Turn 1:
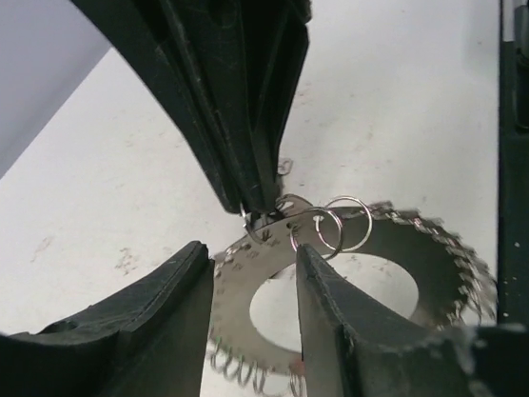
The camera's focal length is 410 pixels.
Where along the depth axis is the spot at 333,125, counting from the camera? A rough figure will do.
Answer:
464 mm
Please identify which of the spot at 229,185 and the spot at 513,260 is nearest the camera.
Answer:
The spot at 229,185
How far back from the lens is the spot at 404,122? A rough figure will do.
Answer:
429 mm
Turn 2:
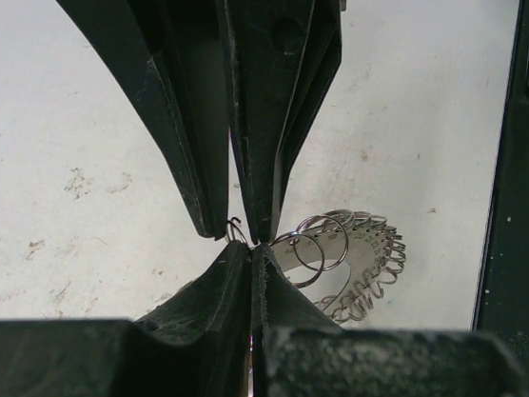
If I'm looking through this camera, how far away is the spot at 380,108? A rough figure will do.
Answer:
365 mm
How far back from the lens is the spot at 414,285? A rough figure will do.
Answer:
281 mm
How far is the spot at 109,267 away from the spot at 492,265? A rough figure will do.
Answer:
289 mm
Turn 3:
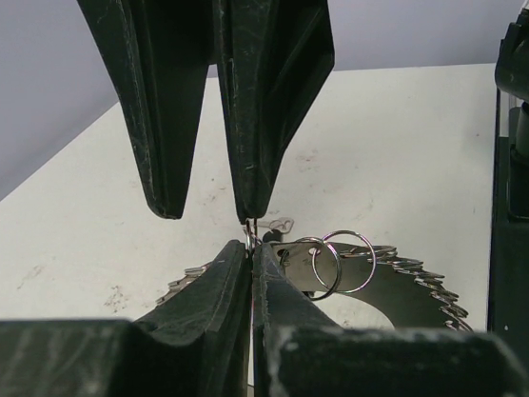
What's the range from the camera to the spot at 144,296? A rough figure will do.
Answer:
431 mm
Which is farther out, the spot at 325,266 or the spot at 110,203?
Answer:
The spot at 110,203
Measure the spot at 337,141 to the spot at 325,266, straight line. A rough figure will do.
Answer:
422 mm
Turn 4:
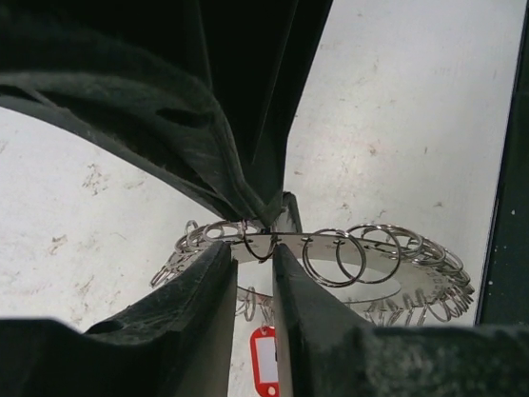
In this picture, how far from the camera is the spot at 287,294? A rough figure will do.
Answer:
94 mm
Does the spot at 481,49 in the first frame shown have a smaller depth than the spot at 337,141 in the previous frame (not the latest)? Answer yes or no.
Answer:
Yes
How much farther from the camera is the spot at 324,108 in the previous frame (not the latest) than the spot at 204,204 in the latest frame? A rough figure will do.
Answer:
522 mm
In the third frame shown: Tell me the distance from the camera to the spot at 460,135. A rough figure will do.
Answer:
510 mm
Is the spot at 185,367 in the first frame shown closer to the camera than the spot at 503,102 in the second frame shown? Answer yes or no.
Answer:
Yes
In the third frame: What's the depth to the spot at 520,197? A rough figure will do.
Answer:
398 mm
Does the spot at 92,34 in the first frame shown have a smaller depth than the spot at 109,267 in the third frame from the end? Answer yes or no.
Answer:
No
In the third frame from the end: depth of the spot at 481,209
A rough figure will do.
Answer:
300 mm
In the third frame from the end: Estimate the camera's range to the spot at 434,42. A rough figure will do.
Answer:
392 mm
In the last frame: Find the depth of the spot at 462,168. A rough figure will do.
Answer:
326 mm
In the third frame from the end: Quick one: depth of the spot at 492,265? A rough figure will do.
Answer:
278 mm
